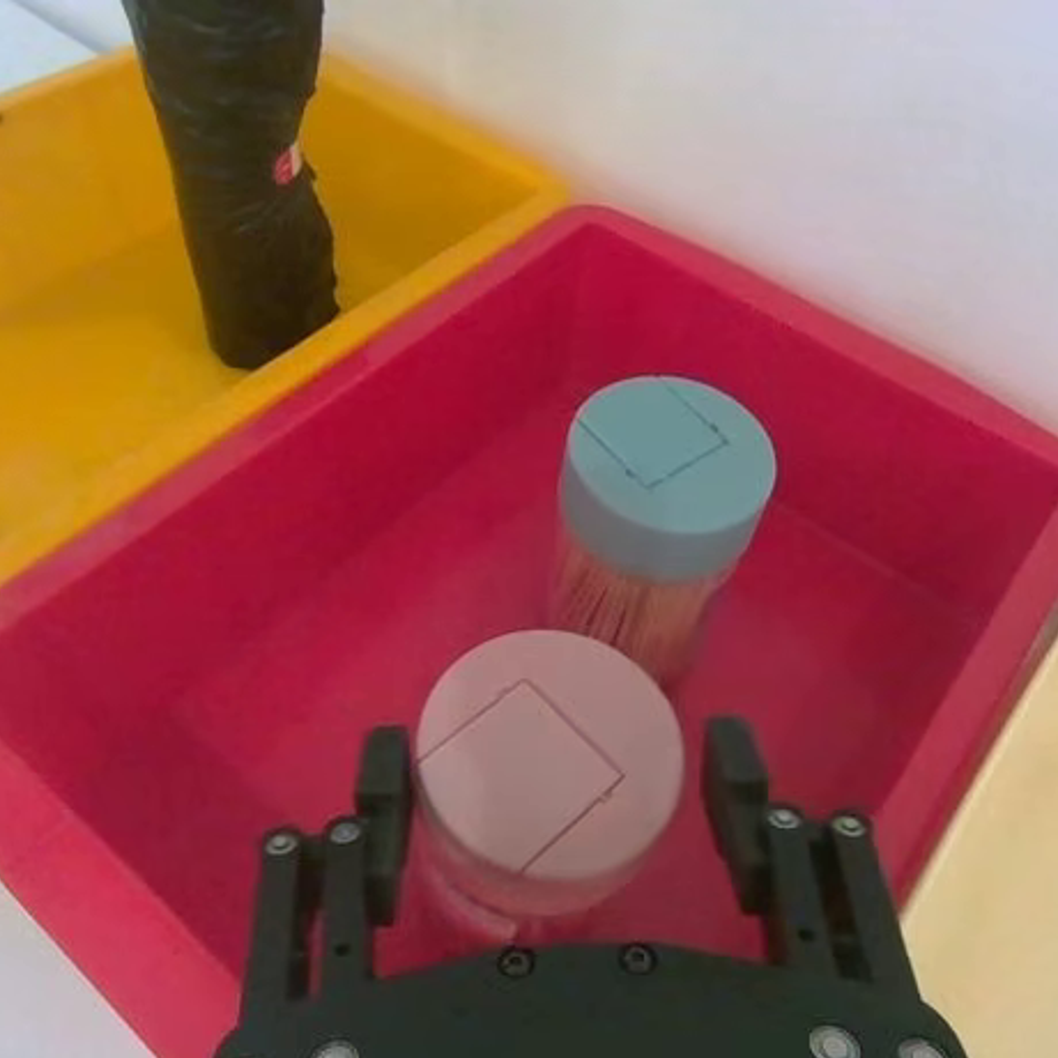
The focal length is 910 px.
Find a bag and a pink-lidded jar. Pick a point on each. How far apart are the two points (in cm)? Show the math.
Bag: at (254, 185), depth ~ 26.9 cm
Pink-lidded jar: at (543, 767), depth ~ 15.9 cm
Gap in the image plane ~ 17.0 cm
Depth gap = 26.9 - 15.9 = 11.0 cm
Distance = sqrt(gap in the image plane**2 + depth gap**2) = sqrt(17.0**2 + 11.0**2) = 20.2 cm
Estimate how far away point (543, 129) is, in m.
0.328
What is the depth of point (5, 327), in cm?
33.2
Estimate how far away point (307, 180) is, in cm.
28.6
